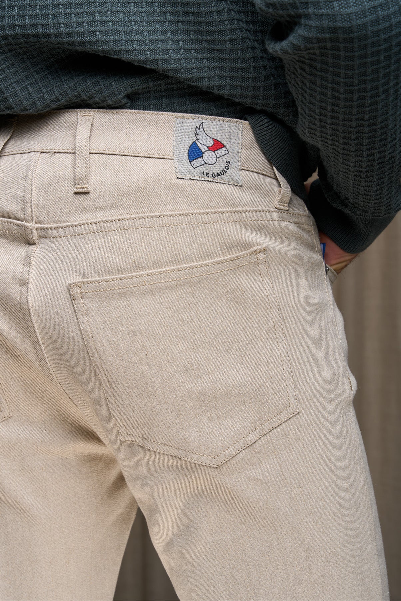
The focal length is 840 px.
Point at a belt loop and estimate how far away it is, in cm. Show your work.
Pixel: (82, 152)
Opposite edges: (80, 193), (85, 112)
Apparent size = √((85 − 80)² + (193 − 112)²) = 81 px
Actual size ≈ 5.7 cm
Distance from the camera = focal length × actual size ÷ apparent size = 840 × 5.7 ÷ 81 = 59.1 cm
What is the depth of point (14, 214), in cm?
60.1
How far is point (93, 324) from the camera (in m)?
0.58
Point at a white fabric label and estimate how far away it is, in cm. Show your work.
Pixel: (208, 150)
Opposite edges: (174, 133), (240, 166)
Apparent size = √((240 − 174)² + (166 − 133)²) = 74 px
Actual size ≈ 5.3 cm
Distance from the camera = focal length × actual size ÷ apparent size = 840 × 5.3 ÷ 74 = 60.2 cm
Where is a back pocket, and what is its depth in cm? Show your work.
Pixel: (191, 355)
Opposite edges: (75, 283), (288, 418)
Apparent size = √((288 − 75)² + (418 − 283)²) = 252 px
Actual size ≈ 17.7 cm
Distance from the camera = focal length × actual size ÷ apparent size = 840 × 17.7 ÷ 252 = 59.0 cm
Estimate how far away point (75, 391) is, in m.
0.61
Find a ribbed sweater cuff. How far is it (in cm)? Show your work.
Pixel: (343, 223)
Opposite edges: (305, 201), (373, 240)
Apparent size = √((373 − 305)² + (240 − 201)²) = 78 px
Actual size ≈ 6.6 cm
Distance from the camera = focal length × actual size ÷ apparent size = 840 × 6.6 ÷ 78 = 71.1 cm
